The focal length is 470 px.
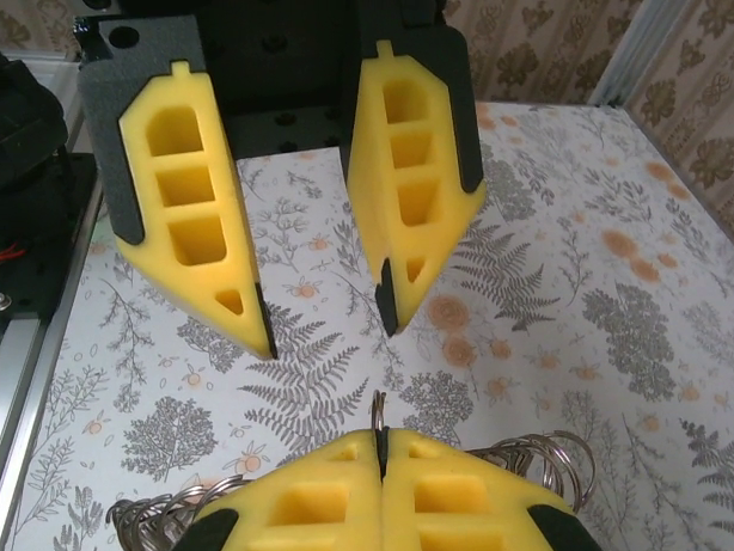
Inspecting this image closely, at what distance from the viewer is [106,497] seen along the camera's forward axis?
0.999 ft

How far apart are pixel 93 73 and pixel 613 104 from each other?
86.1 cm

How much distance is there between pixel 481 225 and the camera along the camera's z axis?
510 millimetres

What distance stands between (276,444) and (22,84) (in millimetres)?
315

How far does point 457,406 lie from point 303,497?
321 mm

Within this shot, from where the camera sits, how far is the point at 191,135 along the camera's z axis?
107mm

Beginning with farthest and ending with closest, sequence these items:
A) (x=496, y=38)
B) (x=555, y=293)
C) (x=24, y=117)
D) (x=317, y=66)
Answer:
(x=496, y=38) > (x=555, y=293) > (x=24, y=117) > (x=317, y=66)

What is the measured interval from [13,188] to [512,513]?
0.425m

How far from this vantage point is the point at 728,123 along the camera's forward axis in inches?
23.33

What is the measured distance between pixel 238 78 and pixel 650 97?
2.593 ft

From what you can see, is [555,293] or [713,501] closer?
[713,501]

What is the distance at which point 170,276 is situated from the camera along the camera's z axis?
0.323 feet

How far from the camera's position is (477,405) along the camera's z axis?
377 millimetres

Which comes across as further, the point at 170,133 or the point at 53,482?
the point at 53,482

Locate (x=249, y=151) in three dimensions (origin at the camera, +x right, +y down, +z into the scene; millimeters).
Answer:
(-39, -41, 154)

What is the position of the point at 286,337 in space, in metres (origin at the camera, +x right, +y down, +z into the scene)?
(-0.068, 0.052, 0.394)

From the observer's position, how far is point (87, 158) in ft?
1.605

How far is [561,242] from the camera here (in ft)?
1.673

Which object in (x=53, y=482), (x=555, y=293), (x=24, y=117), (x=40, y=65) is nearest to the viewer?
(x=53, y=482)

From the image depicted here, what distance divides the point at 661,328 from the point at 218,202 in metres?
0.481

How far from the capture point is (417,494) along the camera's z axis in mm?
70

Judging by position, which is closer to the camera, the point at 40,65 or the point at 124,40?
the point at 124,40

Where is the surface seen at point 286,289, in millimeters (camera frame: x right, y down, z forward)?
(-73, 13, 424)
